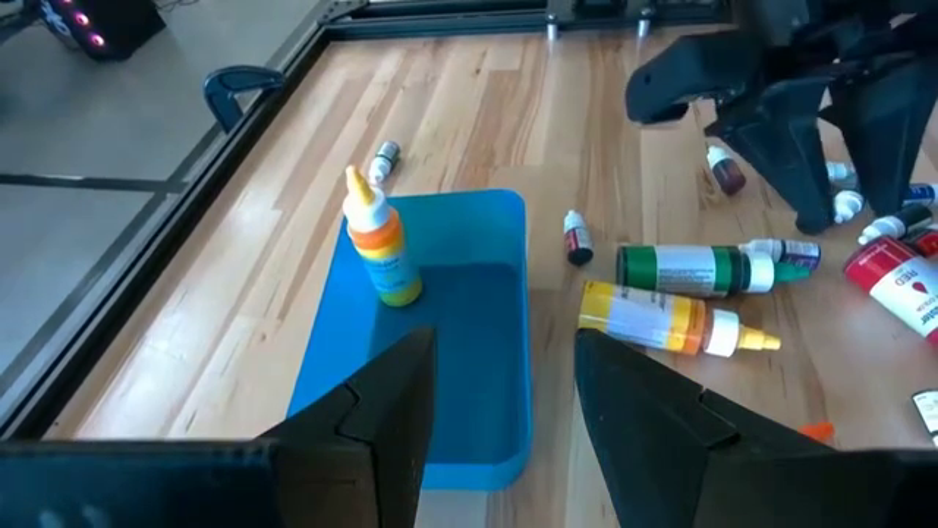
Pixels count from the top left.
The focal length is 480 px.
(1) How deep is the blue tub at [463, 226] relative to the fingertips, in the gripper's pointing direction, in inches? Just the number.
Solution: 9
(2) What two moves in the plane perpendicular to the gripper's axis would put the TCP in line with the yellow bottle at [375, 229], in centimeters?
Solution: left: 7, then down: 2
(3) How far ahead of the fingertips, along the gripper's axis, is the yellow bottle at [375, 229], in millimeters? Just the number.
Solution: 188
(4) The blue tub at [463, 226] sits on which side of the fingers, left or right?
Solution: left
